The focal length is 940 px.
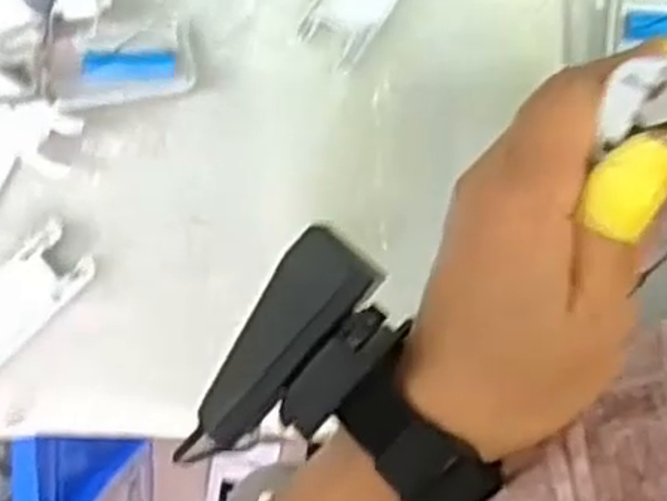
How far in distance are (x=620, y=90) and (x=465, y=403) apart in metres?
0.099

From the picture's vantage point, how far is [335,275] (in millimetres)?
287

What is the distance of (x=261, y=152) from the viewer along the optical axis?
1.710ft

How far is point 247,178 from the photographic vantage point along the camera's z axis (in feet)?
1.720

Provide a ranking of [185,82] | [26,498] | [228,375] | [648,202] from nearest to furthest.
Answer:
[648,202] < [228,375] < [185,82] < [26,498]

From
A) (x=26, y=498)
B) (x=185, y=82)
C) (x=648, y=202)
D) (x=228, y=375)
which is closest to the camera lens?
(x=648, y=202)

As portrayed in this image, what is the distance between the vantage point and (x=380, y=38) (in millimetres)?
498

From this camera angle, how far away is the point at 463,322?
273 millimetres

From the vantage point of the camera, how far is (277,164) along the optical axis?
0.519 m

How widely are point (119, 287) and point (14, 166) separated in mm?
94

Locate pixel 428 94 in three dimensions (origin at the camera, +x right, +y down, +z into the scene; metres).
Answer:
(0.051, -0.084, 0.502)

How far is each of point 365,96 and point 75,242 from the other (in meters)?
0.190

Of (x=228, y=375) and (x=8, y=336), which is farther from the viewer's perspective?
(x=8, y=336)

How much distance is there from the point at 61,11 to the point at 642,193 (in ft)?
1.178

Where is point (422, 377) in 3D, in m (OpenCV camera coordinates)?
(0.027, 0.038, 0.287)

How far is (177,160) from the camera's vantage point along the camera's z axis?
0.534m

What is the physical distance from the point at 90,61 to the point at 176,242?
0.366 ft

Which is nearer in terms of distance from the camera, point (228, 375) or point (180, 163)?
point (228, 375)

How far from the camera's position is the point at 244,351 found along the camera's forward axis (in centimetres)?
29.4

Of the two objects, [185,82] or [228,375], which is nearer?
[228,375]

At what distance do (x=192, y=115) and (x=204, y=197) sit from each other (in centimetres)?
4.7

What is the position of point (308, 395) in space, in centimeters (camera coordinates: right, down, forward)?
(-0.7, 4.3, 28.6)

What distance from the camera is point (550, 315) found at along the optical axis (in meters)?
0.258
